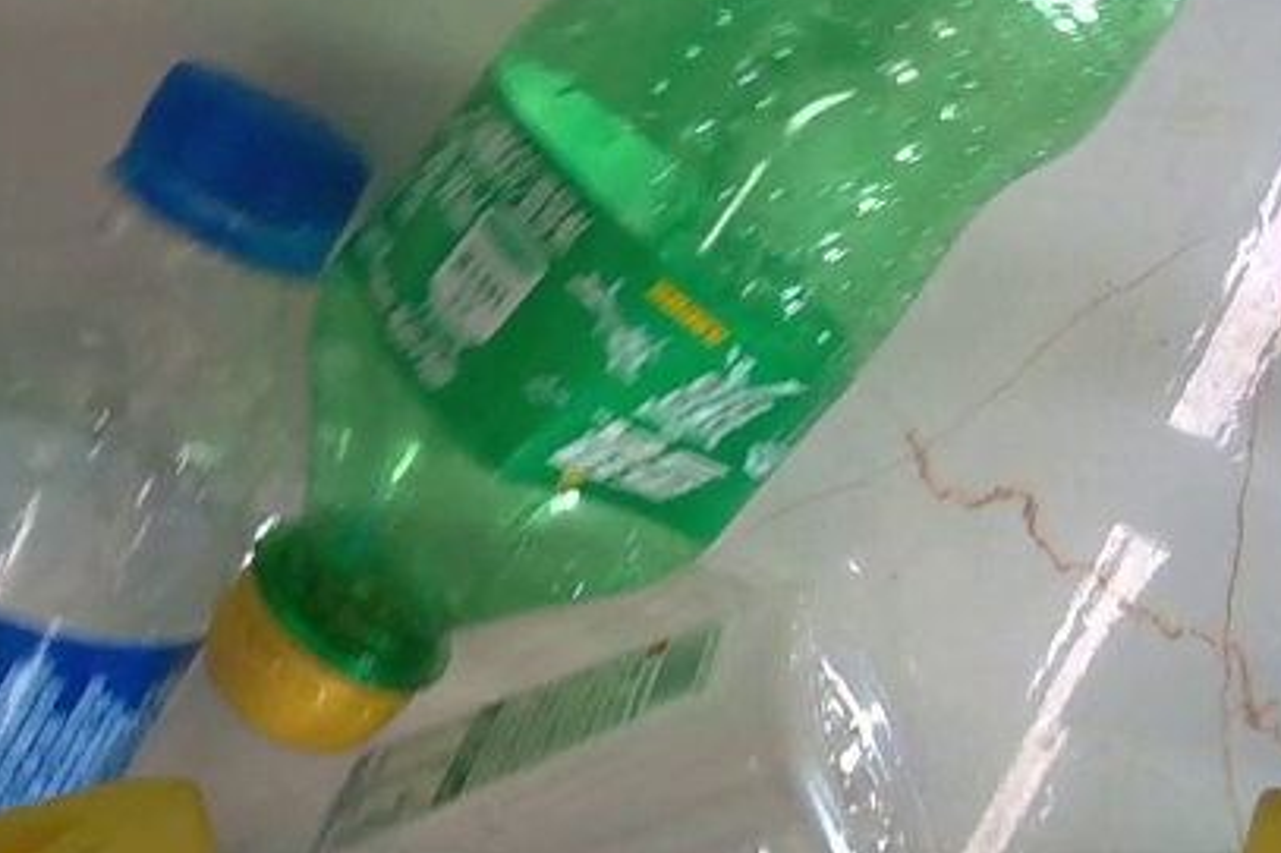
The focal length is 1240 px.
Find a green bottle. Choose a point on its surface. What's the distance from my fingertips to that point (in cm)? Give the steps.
Where the fingertips would meet: pixel (732, 845), depth ≈ 9.4 cm
Green bottle: pixel (722, 275), depth ≈ 13.3 cm
Ahead = object depth - fingertip depth = 13.3 - 9.4 = 3.9 cm
Right of the fingertips ≈ -0.1 cm
Down from the fingertips ≈ -4.7 cm
Total distance = sqrt(ahead^2 + right^2 + down^2) = sqrt(3.9^2 + (-0.1)^2 + (-4.7)^2) = 6.1 cm
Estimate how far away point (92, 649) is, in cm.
16.4
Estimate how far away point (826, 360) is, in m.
0.144
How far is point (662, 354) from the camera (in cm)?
13.4
